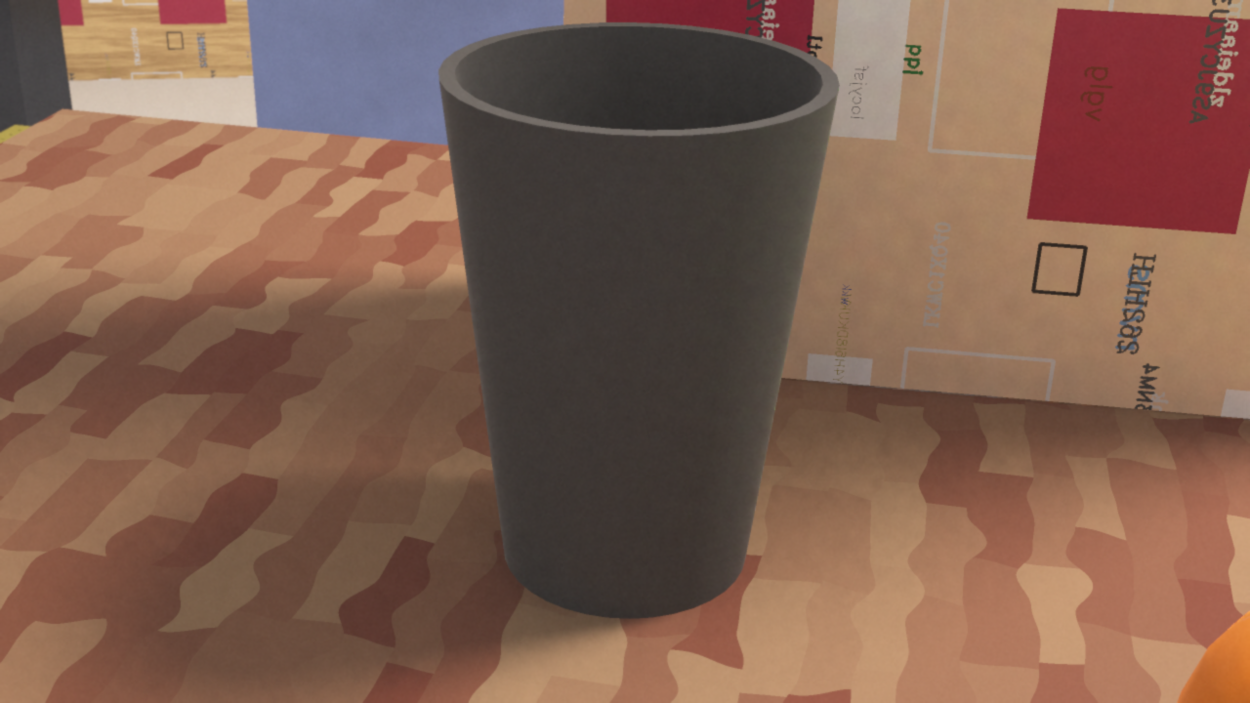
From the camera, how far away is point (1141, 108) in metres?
0.362

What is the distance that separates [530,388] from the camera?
28.9 centimetres

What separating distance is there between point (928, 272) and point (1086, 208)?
0.132 ft

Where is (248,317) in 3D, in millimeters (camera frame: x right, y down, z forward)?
(-104, -9, 432)

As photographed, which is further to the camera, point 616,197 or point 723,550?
point 723,550

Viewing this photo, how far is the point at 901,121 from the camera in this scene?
1.220ft

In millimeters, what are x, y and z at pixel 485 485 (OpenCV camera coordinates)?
(-32, 30, 355)

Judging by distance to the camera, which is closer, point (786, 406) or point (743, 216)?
point (743, 216)

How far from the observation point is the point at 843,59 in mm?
367

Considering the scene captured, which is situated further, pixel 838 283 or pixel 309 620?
pixel 838 283

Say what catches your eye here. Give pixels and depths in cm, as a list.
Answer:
- cup (632, 292): 27.1 cm

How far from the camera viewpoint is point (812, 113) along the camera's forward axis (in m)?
0.269

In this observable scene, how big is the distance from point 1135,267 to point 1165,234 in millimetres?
10

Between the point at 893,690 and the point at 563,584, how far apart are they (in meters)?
0.067

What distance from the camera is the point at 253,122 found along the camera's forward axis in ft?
9.686

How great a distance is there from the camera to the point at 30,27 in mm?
1996

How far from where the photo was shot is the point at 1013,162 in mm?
372

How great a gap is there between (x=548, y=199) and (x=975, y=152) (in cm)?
14.5
